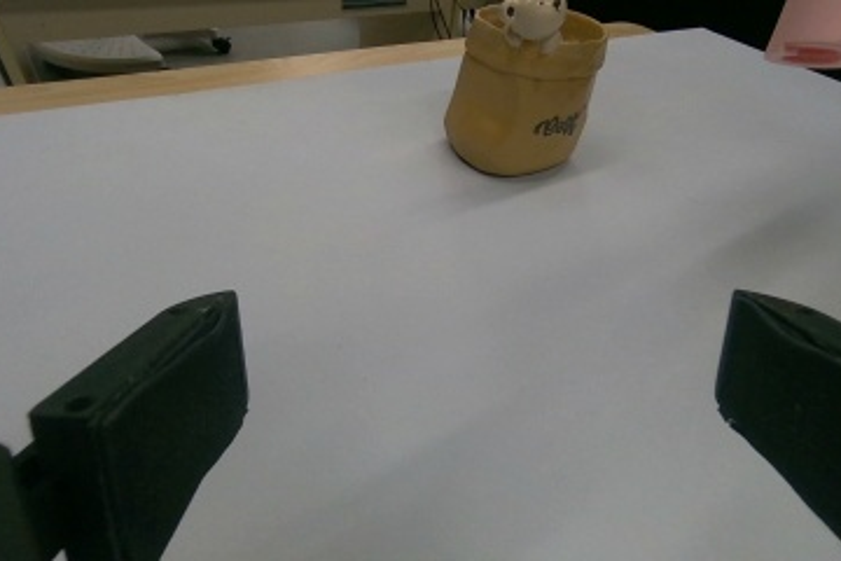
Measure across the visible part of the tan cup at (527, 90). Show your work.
Real size ≈ 7.7 cm
Opposite edges: (460, 72), (588, 108)
Size in pixels = √((588 - 460)² + (108 - 72)²) = 133 px
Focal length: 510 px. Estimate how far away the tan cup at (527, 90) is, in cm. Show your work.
Distance from the camera = focal length × real size / size in pixels = 510 × 7.7 / 133 = 29.5 cm
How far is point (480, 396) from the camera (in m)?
0.186
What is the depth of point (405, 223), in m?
0.259
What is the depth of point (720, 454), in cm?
17.8
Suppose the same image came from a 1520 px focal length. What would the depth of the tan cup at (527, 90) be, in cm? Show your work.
Distance from the camera = focal length × real size / size in pixels = 1520 × 7.7 / 133 = 88.0 cm
